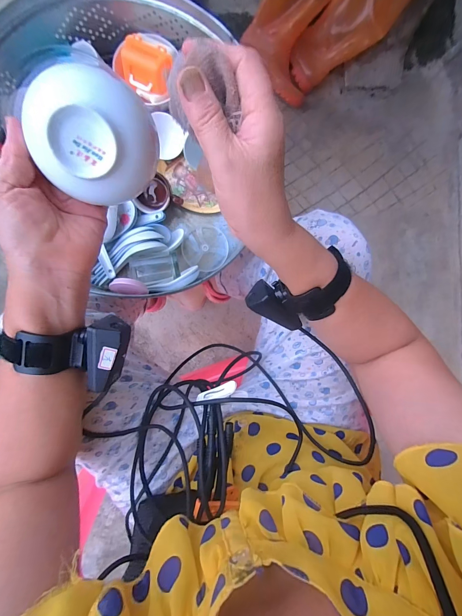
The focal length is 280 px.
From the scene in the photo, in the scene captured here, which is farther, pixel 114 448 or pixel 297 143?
pixel 297 143

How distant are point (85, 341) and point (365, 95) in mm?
1198

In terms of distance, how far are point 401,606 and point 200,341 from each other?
0.796 metres

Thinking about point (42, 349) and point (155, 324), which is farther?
point (155, 324)

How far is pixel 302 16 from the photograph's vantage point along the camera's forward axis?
82.6 centimetres

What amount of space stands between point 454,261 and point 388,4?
31.43 inches

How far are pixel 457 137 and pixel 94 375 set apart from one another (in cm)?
135.7

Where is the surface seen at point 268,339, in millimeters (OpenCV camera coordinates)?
(56, 47, 416)

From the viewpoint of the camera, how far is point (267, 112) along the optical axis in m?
0.186

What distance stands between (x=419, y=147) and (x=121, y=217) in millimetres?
1094

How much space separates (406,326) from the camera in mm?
291

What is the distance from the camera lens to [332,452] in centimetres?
38.3

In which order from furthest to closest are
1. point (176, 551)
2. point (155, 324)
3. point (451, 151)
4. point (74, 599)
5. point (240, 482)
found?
1. point (451, 151)
2. point (155, 324)
3. point (240, 482)
4. point (176, 551)
5. point (74, 599)

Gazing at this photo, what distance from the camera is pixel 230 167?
7.63 inches

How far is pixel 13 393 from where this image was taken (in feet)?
0.788

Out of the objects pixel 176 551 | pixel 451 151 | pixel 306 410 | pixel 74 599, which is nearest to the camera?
pixel 74 599

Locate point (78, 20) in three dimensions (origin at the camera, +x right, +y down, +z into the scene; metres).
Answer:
(-0.211, -0.399, 0.387)

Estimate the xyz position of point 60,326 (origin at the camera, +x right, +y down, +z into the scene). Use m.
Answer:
(-0.150, 0.016, 0.246)

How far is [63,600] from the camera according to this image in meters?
0.180

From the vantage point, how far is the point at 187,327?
0.916 meters

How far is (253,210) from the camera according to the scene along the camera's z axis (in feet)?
0.684

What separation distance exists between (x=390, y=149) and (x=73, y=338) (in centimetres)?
117.1

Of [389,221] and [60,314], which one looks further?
[389,221]
